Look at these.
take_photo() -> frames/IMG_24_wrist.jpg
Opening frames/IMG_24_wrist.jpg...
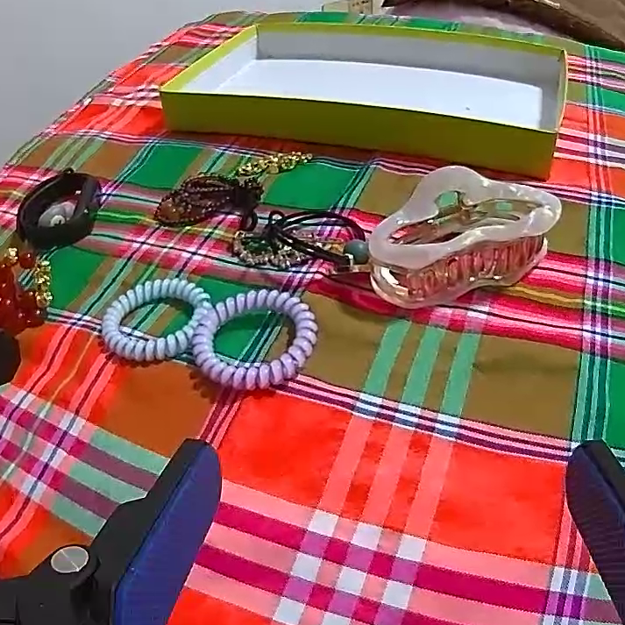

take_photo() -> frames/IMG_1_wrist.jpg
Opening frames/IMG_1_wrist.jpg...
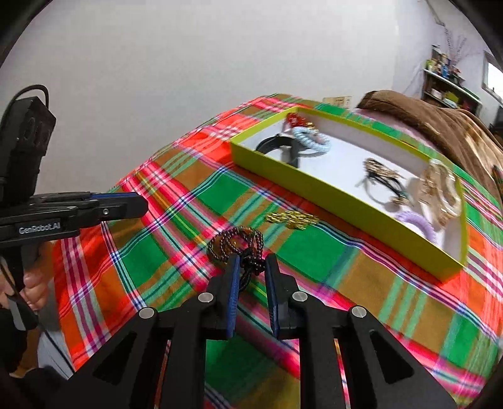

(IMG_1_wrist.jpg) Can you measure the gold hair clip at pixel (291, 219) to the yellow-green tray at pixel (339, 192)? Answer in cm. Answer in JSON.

{"value_cm": 5.0}

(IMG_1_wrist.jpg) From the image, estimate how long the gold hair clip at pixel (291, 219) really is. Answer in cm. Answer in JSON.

{"value_cm": 4.4}

